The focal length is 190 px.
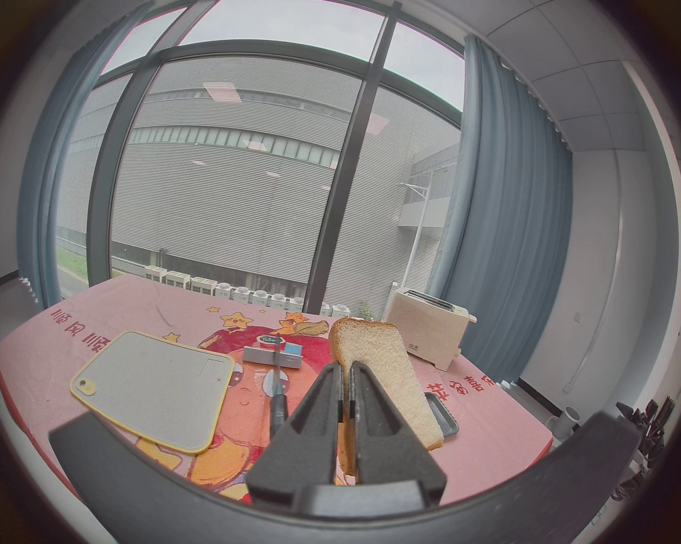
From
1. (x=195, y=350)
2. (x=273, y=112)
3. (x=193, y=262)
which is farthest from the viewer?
(x=193, y=262)

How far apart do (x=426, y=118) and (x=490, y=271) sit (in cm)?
96.7

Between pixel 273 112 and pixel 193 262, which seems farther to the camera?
pixel 193 262

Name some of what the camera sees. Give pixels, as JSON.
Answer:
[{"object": "slice", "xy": [385, 383]}]

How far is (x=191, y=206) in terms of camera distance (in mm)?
755

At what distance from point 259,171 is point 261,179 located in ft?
0.12

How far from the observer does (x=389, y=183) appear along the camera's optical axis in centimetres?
87.7

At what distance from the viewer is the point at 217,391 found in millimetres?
227

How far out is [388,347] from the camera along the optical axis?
97 millimetres

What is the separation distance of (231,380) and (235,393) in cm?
3.0

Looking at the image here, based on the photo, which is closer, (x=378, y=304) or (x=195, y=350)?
(x=195, y=350)

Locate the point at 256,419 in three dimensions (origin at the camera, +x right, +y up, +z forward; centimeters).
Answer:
(-12.1, -21.4, 21.0)

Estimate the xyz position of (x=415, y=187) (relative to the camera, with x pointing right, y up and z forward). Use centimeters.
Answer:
(40.4, 44.7, 90.3)

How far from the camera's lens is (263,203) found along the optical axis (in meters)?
0.82

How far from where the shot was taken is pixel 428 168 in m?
0.89

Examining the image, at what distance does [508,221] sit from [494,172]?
0.36 metres

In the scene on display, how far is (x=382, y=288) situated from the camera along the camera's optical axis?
1005 millimetres

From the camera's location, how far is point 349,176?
2.549 ft
